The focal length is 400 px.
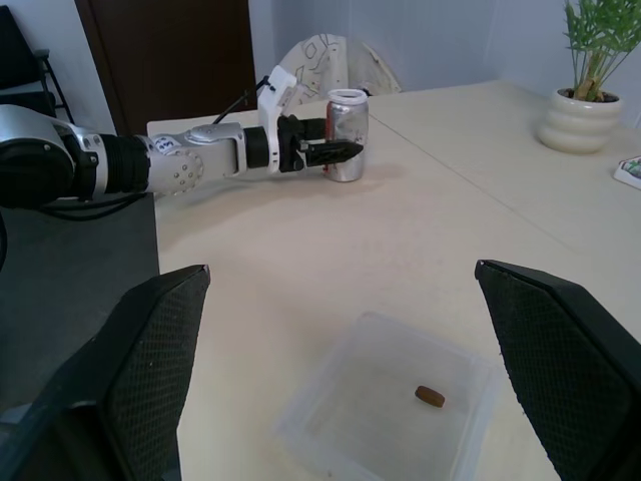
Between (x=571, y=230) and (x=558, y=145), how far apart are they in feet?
0.764

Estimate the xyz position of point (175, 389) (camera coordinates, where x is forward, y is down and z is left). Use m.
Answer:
(0.077, 0.030, 0.027)

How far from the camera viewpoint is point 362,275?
0.374 m

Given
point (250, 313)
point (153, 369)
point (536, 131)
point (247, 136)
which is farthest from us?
point (536, 131)

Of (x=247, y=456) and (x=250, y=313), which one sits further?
(x=250, y=313)

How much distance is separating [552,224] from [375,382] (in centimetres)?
30.2

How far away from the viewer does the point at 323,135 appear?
0.489 m

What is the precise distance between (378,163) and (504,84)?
53.3cm

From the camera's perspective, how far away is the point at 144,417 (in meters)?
0.064

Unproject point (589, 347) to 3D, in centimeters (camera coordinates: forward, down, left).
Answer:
(6.4, 1.8, -4.6)

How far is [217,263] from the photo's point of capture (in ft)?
1.283

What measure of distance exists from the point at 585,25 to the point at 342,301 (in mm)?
544

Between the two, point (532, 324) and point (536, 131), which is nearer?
point (532, 324)

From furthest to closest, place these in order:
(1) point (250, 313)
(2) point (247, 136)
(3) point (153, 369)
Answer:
(2) point (247, 136) > (1) point (250, 313) > (3) point (153, 369)

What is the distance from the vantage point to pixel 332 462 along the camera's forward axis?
235 millimetres

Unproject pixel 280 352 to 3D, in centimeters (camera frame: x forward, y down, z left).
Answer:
(30.2, 8.7, 2.5)

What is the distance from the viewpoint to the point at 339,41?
1.415m

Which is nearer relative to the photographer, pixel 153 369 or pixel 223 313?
pixel 153 369

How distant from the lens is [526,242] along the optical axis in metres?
0.415

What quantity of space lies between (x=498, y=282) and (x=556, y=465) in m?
0.039

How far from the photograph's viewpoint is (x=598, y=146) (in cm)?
58.4

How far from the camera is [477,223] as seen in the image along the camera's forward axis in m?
0.445

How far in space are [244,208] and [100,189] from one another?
15.9 centimetres
